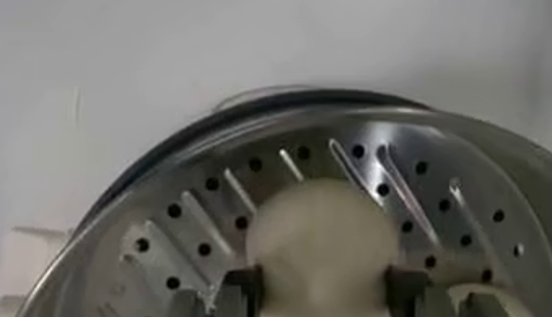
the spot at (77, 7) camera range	0.375 m.
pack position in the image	Pack not found.
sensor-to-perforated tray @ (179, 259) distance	0.273 m.
